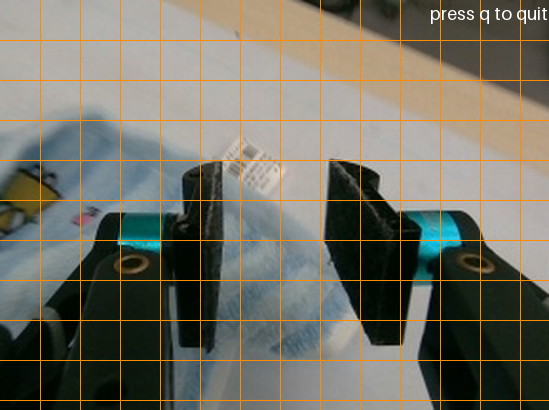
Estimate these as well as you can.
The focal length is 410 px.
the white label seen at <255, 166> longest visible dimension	27 mm.
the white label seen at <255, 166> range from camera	181 mm.
